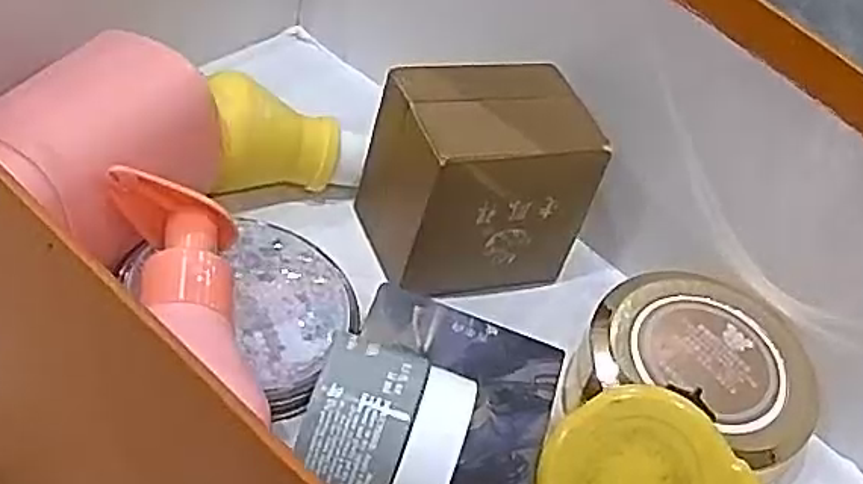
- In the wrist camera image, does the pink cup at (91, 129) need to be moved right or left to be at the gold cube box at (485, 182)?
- right
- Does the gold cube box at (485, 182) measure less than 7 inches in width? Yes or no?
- yes
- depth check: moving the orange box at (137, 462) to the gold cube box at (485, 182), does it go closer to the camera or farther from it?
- farther
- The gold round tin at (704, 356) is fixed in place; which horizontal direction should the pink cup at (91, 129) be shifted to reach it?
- right
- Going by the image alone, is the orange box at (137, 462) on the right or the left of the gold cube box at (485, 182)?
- left
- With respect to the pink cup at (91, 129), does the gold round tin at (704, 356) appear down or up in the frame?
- down
